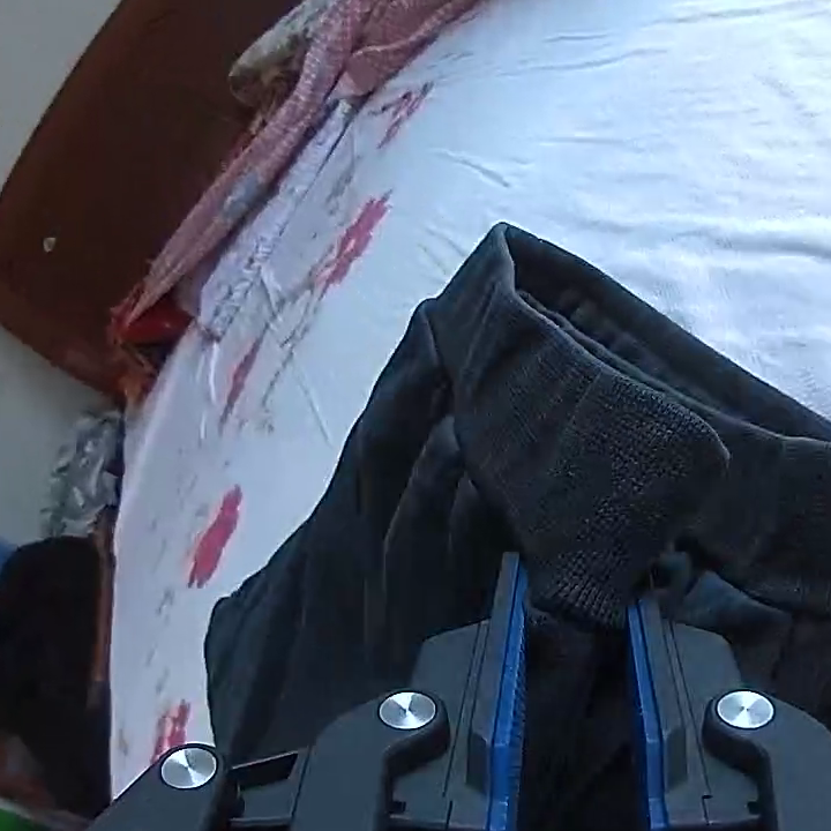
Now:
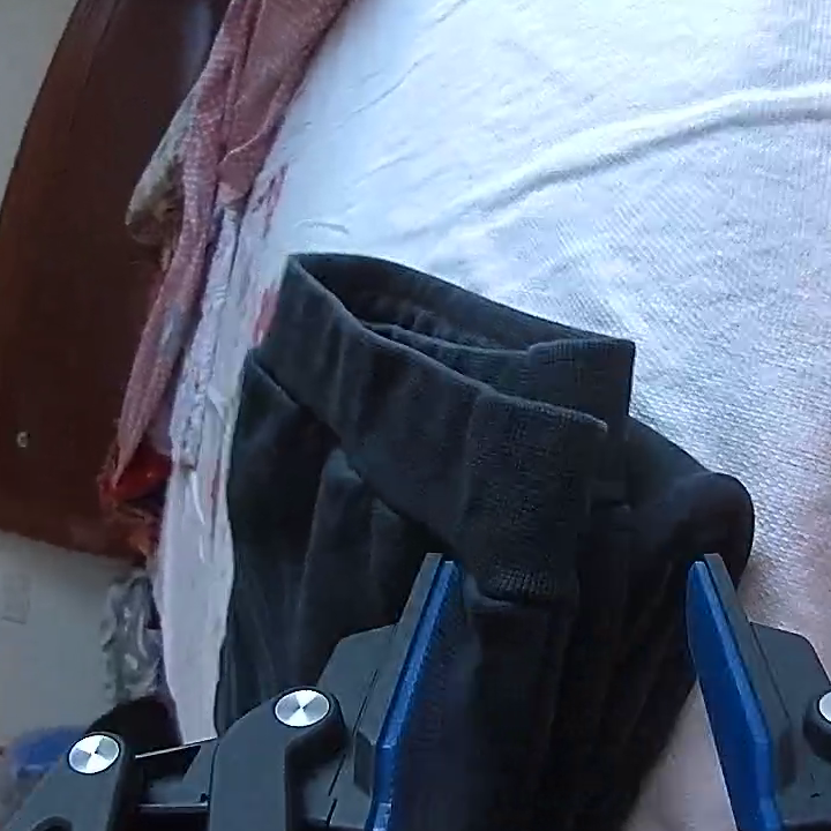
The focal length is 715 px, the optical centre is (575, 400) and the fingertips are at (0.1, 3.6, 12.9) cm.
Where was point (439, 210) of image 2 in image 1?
[649, 217]
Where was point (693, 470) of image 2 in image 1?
out of view
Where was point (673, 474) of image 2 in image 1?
out of view
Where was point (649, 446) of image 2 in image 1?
out of view
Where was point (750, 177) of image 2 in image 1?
out of view
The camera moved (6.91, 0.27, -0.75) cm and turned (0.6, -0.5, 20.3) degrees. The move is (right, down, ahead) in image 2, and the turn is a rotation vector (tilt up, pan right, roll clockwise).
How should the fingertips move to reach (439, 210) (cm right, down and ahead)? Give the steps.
In image 1: (649, 217)
Lens distortion: small
With the camera's turn undone = (649, 217) rotated by (-0.6, 0.5, -20.3) degrees = (588, 209)
Disparity in x = 588 − 439 = 149 px
Pixels from centre = 588 − 575 = 13 px
Depth = (focal length × move right − pixels from centre × move ahead) / disparity = (715 × 6.91 − 13 × (-0.75)) / 149 = (4940.65 − (-9.75)) / 149 = 4950.4 / 149 = 33.2 cm
Right of the camera ≈ -6.6 cm
Down from the camera ≈ -9.1 cm
From the fingertips = (right, down, depth) − fingertips = (-6.6, -9.1, 33.2) − (0.1, 3.6, 12.9) = (-6.7, -12.7, 20.3) cm
Would closing now pinch that exact spot? no
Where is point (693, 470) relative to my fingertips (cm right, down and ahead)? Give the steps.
In image 1: out of view, so can't triangulate
Estimated depth ≈ 16.6 cm
Right of the camera = (x − centre x) × depth / focal length = (693 − 575) × 16.6 / 715 = 2.7 cm
Down from the camera = (y − centre y) × depth / focal length = (470 − 400) × 16.6 / 715 = 1.6 cm
From the fingertips = (right, down, depth) − fingertips = (2.7, 1.6, 16.6) − (0.1, 3.6, 12.9) = (2.6, -2.0, 3.7) cm
Would closing now pinch that exact spot? no
